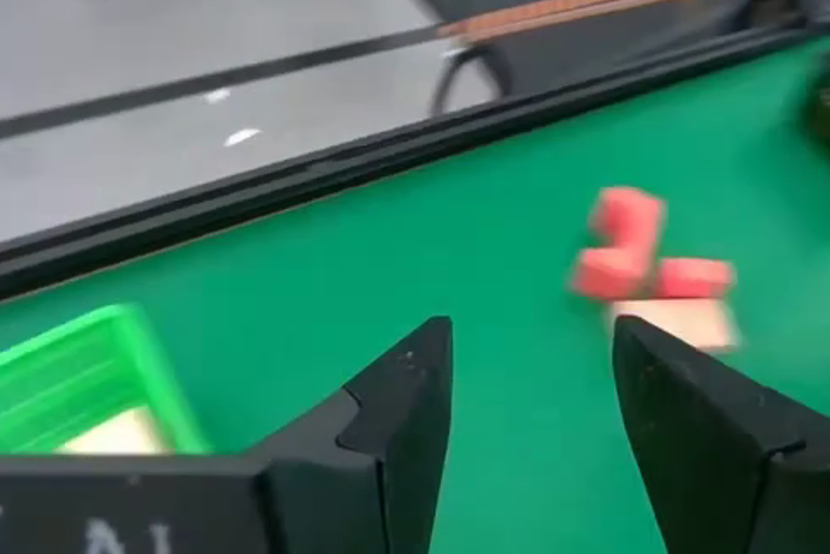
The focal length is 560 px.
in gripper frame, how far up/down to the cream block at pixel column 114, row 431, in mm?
Move the gripper 87 mm down.
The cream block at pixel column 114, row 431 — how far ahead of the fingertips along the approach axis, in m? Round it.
Roughly 0.09 m.
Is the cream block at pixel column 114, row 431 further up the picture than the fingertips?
No.
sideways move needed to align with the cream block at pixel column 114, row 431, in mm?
157 mm left or so.
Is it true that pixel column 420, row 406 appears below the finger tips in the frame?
Yes.
